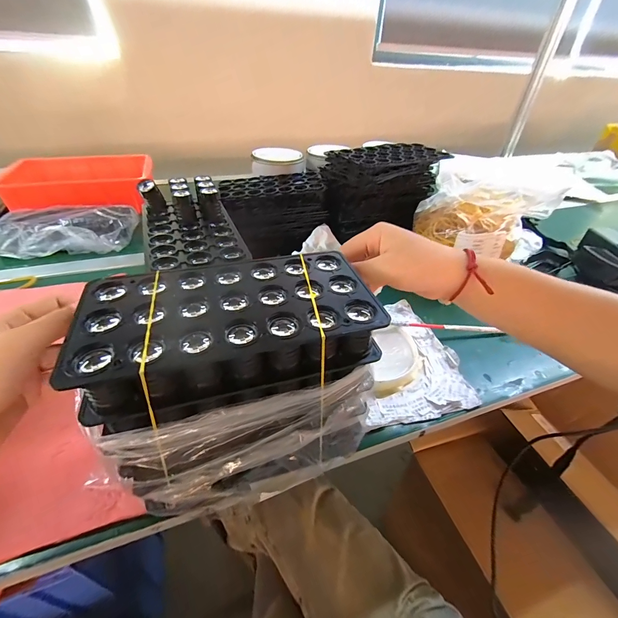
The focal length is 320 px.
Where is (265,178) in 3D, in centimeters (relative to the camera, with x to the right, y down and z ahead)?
(-8.4, -25.0, 60.5)

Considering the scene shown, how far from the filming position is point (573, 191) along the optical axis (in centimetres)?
110.7

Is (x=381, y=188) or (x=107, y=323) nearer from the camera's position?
(x=107, y=323)

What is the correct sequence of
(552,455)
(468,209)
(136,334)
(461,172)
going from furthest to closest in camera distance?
1. (461,172)
2. (552,455)
3. (468,209)
4. (136,334)

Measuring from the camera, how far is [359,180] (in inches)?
20.09

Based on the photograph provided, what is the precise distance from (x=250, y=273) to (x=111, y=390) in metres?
0.120

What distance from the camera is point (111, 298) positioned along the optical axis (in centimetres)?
21.5

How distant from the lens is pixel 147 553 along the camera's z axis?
775 mm

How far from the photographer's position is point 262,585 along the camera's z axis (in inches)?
19.64

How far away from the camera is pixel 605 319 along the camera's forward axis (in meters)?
0.254

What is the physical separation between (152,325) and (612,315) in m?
0.345

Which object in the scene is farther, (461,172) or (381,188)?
(461,172)

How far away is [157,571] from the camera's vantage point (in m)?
0.777

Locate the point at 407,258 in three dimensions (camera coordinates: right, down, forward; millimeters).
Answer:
(88, -46, 284)

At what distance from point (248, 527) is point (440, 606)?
0.302 m

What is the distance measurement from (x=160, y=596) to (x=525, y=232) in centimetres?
118.4

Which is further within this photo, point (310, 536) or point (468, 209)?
point (468, 209)

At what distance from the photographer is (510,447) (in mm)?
751

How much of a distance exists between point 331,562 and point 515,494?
1.608 ft

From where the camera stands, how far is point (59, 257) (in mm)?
582

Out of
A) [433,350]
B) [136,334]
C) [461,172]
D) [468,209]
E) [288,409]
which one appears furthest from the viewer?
[461,172]

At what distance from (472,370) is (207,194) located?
403 millimetres

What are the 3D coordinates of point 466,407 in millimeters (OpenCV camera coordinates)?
(184, 116, 369)
